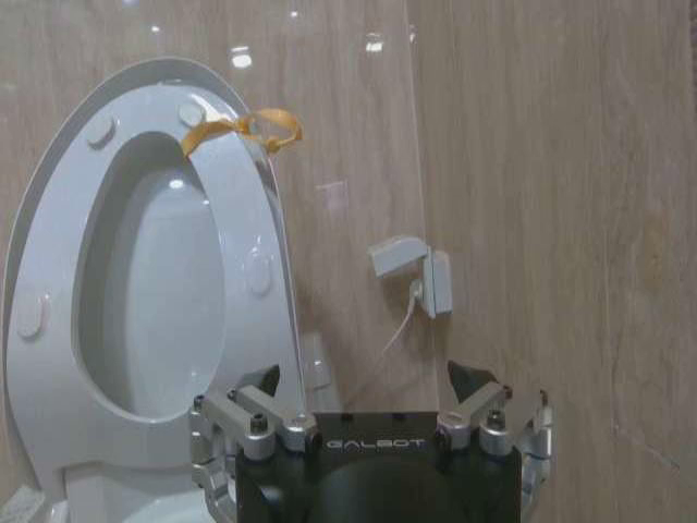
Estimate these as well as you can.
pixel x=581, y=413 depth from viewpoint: 36.3 cm
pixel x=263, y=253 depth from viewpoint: 48.1 cm
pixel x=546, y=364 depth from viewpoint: 41.6 cm
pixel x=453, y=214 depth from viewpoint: 67.4 cm
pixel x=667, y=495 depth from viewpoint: 27.4 cm
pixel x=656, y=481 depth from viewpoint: 28.2 cm
